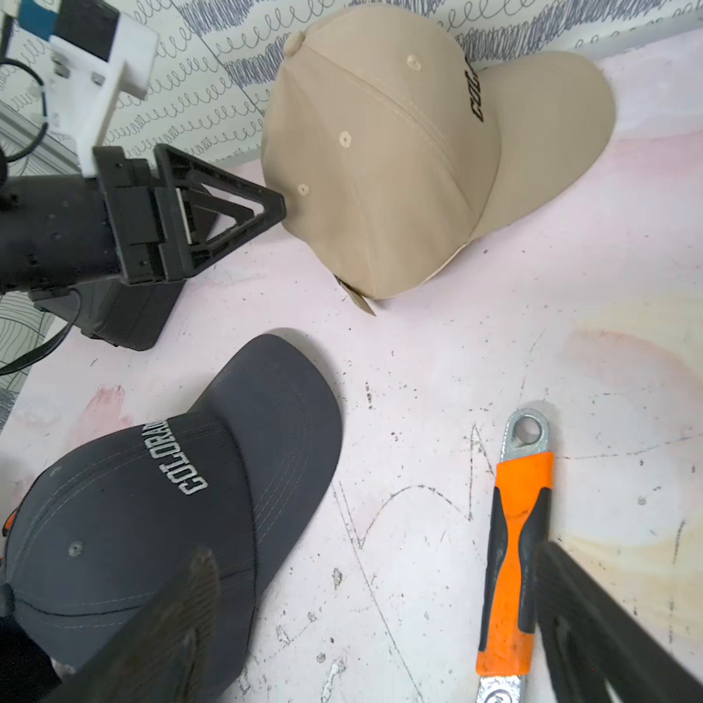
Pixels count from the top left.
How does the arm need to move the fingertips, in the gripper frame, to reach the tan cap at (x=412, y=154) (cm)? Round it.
Move 2 cm right, 8 cm up and 19 cm forward.
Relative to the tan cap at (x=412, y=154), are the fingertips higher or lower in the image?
In the image, the fingertips appear lower than the tan cap at (x=412, y=154).
